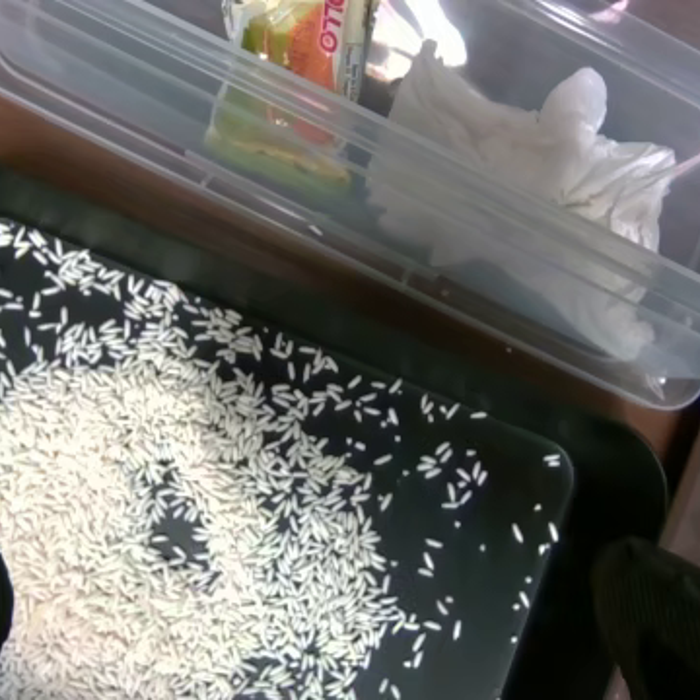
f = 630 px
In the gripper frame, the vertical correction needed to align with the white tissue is 4 cm up.
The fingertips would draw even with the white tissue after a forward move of 15 cm.
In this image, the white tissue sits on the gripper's right.
